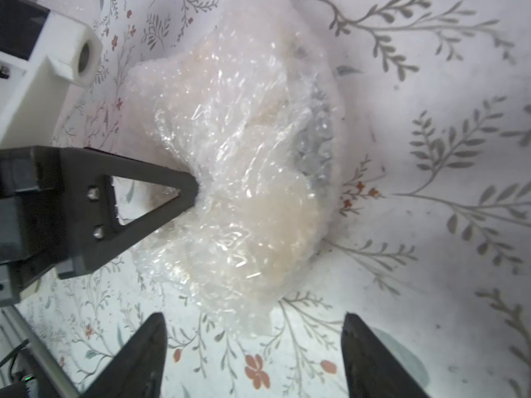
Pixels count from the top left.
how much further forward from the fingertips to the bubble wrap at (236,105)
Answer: 8.2 centimeters.
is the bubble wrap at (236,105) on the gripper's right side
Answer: No.
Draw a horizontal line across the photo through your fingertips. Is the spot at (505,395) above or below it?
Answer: Below.
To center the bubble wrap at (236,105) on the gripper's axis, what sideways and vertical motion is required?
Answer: 1.0 centimeters left, 5.3 centimeters up.
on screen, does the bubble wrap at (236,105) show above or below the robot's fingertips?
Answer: Above.
